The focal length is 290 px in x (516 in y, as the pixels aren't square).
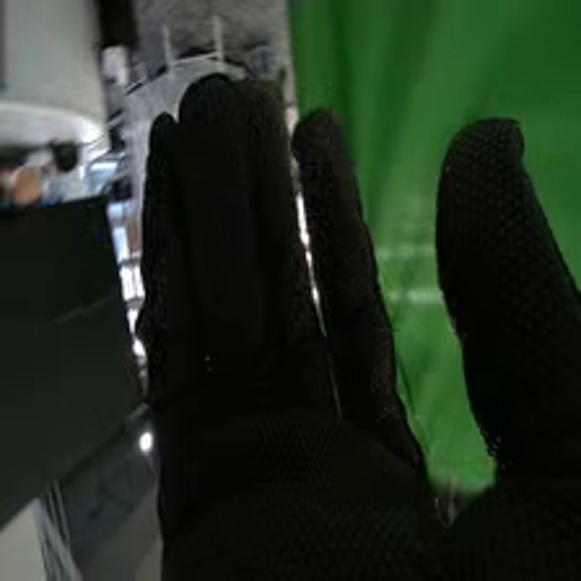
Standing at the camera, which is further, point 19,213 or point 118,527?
point 118,527

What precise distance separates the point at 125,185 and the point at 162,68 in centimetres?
175.3

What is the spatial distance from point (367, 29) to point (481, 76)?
17.88 inches

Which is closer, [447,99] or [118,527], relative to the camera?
[447,99]

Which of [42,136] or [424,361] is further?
[424,361]

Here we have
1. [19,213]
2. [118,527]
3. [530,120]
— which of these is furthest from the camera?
[118,527]

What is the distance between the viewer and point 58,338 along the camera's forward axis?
67.5 centimetres

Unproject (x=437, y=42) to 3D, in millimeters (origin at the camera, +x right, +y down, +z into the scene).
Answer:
(528, -508, 1069)

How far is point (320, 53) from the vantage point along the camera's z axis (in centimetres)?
134.8

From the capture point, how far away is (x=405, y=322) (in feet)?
4.219

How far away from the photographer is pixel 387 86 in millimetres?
1202

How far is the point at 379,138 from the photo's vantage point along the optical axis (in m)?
1.247

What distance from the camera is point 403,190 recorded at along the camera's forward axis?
47.50 inches

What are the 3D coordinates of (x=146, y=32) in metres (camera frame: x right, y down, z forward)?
(-1.162, -1.140, 2.301)

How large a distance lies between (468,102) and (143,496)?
358.2 cm

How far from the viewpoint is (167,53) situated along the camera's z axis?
2560 mm

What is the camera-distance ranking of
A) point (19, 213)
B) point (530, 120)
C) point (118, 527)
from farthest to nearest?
point (118, 527) > point (530, 120) > point (19, 213)

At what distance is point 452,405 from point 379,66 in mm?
868

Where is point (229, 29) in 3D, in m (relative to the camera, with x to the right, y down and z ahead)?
(-0.537, -1.224, 2.454)

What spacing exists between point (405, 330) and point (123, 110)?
9.844 feet

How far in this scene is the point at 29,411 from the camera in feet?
2.037

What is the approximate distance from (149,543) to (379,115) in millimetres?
2976

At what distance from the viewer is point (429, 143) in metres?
1.127
